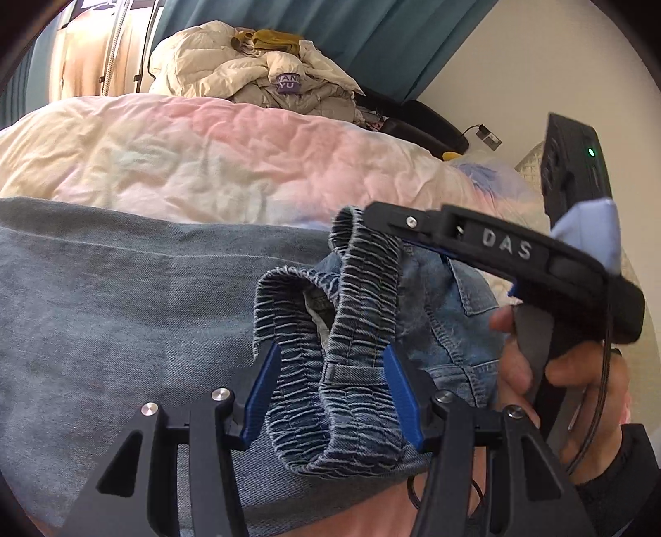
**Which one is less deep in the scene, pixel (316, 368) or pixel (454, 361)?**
pixel (316, 368)

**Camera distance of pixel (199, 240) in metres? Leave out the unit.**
0.188

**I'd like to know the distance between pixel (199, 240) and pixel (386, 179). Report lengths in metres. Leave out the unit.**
0.353

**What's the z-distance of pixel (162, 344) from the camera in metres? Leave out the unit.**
0.130

